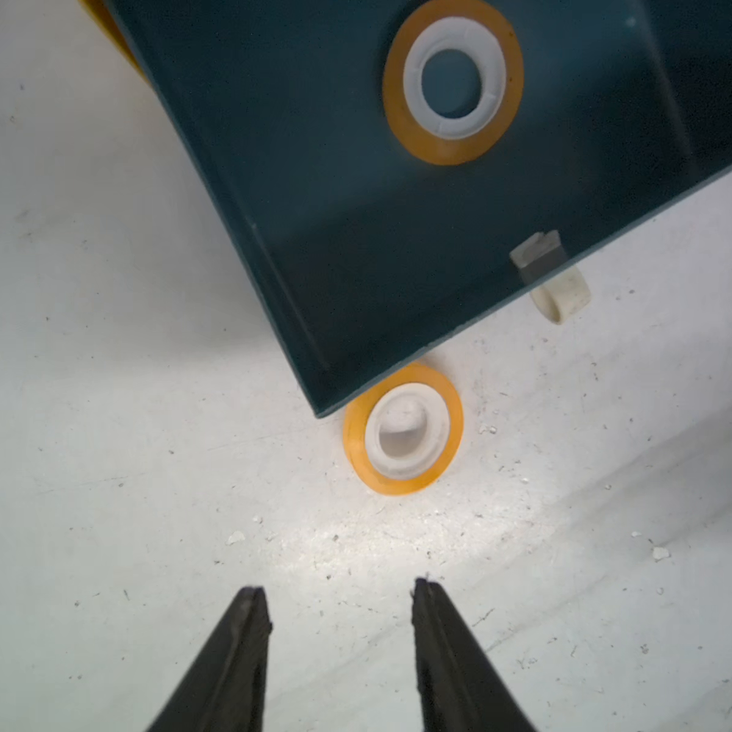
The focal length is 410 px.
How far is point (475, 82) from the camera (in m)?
0.164
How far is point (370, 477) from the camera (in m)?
0.186
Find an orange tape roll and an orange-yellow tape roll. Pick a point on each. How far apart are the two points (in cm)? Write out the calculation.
Orange tape roll: pixel (400, 461), depth ≈ 18.7 cm
Orange-yellow tape roll: pixel (444, 150), depth ≈ 16.7 cm
Offset across the image ≈ 12.3 cm
Depth offset = 18.7 − 16.7 = 2.0 cm
Total distance = √(offset across the image² + depth offset²) = √(12.3² + 2.0²) = 12.5 cm
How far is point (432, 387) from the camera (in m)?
0.181
